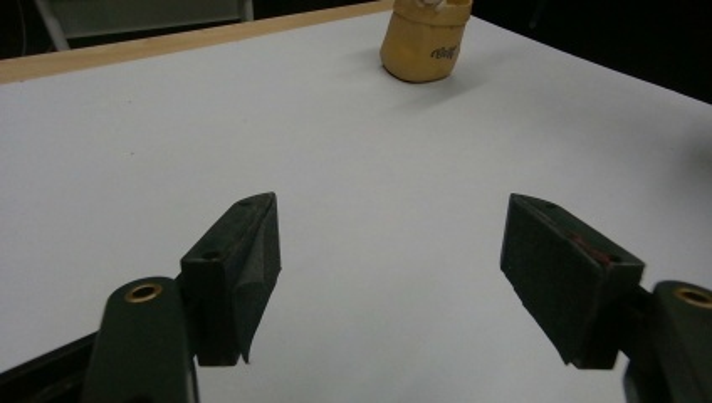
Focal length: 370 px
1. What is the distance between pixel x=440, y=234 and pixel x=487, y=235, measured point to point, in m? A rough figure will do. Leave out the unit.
0.03
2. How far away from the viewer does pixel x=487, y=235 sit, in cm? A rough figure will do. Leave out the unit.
24
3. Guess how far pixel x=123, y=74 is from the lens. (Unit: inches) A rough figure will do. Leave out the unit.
13
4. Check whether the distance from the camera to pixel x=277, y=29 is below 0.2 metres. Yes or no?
No.
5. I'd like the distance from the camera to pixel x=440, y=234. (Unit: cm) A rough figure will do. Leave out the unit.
24
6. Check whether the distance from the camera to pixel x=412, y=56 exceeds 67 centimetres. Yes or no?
No.
